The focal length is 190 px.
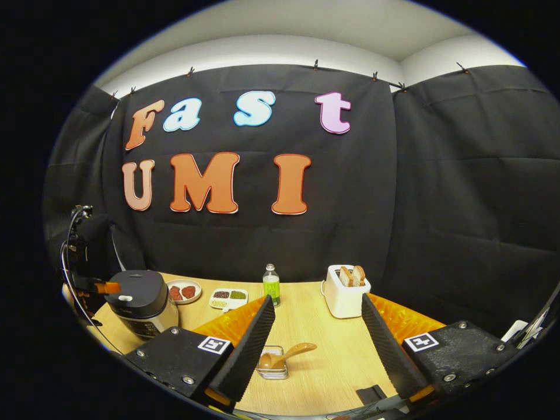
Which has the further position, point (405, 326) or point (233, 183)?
point (233, 183)

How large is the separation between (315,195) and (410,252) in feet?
1.95

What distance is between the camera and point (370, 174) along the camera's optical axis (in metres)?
0.86

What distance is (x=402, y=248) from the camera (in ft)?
2.65

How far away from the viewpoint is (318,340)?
43.6cm

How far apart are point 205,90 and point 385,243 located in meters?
1.42

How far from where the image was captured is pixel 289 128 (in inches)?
32.21

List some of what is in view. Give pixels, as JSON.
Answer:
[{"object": "rice cooker", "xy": [142, 300]}, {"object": "chopstick holder", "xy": [272, 368]}]

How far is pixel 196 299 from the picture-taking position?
0.69 m

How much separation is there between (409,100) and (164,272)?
1871 millimetres

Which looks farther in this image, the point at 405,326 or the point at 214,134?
the point at 214,134

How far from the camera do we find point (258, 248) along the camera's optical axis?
0.90m

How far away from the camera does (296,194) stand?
86.8cm

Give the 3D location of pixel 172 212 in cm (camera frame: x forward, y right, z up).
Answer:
(86.9, -56.9, -1.1)

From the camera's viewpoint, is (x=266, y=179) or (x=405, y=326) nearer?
(x=405, y=326)

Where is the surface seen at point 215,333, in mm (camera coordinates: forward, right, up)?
(86, -45, -84)

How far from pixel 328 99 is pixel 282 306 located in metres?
1.12

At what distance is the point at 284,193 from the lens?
86.7 centimetres
